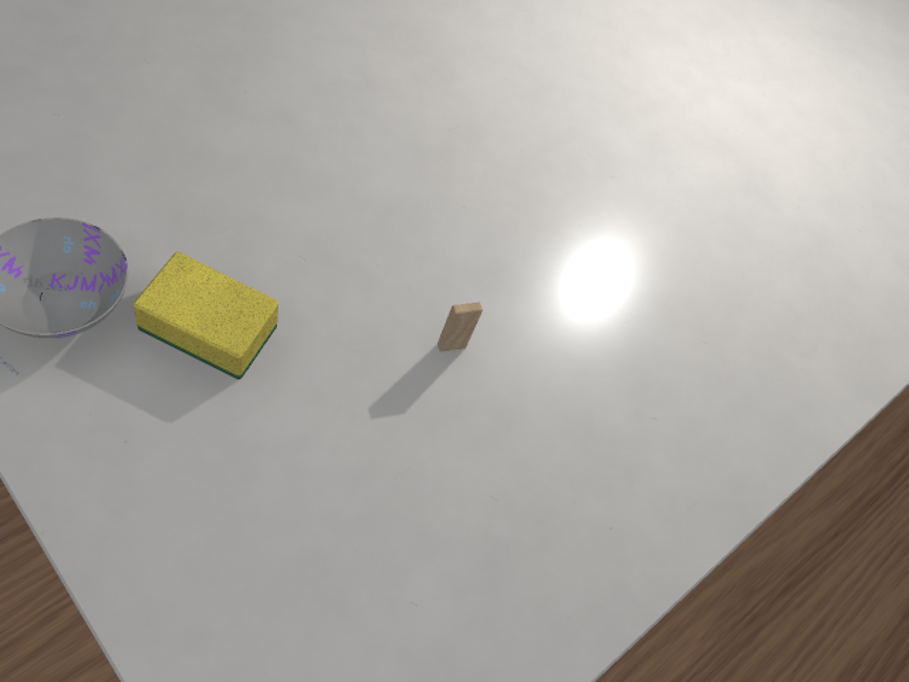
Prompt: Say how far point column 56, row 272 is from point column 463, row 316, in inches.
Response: 13

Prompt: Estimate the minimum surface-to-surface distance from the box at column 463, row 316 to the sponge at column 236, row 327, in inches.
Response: 5

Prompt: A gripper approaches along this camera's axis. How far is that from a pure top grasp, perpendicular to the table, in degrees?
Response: 33

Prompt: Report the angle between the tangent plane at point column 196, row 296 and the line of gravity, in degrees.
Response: 90

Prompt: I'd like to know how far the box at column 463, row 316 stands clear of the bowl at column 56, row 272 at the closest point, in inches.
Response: 10

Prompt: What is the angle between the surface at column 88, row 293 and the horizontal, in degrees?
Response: 0

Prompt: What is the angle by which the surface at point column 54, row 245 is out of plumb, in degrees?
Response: 35

